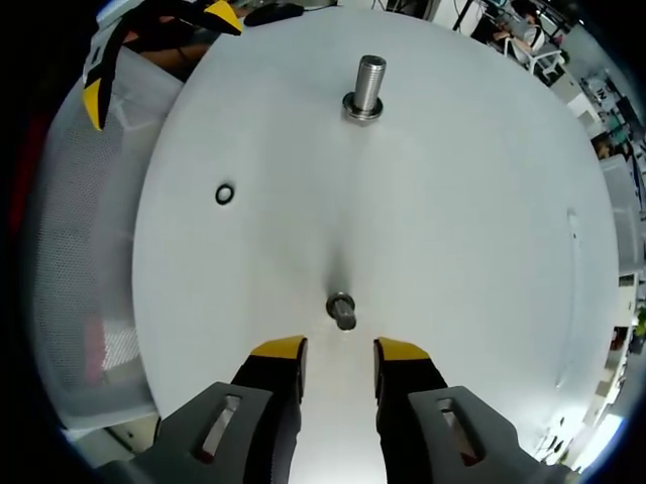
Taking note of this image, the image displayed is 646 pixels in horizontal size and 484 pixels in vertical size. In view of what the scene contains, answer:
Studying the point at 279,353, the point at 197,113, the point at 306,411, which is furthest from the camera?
the point at 197,113

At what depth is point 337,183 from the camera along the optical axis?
15.8cm

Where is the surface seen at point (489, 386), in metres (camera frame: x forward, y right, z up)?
(0.137, 0.160, -0.143)

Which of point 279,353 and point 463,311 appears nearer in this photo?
point 279,353

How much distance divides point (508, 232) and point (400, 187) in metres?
0.125

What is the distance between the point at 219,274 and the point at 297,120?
147 millimetres

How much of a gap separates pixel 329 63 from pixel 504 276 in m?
0.295

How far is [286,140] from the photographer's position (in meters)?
0.163

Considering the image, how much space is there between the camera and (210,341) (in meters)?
0.139

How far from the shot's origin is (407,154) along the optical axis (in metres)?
0.164

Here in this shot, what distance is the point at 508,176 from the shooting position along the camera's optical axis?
0.168 metres

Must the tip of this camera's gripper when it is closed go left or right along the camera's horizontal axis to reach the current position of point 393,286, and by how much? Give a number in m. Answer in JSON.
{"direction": "right", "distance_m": 0.041}

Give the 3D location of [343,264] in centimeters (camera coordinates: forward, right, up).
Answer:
(15.0, 0.9, -1.3)

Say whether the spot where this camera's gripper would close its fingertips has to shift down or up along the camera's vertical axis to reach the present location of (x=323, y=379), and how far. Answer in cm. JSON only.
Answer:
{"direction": "down", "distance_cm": 3.8}

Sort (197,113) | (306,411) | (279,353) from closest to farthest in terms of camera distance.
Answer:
(279,353) < (306,411) < (197,113)

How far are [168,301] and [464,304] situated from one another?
0.829ft

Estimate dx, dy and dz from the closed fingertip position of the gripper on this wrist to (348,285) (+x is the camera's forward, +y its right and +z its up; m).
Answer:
(0.023, 0.008, 0.034)

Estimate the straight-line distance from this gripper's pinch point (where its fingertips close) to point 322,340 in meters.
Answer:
0.020

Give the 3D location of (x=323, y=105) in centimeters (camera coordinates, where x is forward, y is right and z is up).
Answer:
(17.0, -0.7, 13.3)

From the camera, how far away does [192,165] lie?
0.160m

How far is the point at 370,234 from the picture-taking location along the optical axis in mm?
154

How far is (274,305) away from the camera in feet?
0.475

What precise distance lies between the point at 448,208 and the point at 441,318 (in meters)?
0.090

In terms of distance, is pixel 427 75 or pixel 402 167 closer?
pixel 402 167

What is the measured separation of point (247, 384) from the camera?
65mm

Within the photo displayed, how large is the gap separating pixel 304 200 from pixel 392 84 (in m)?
0.169
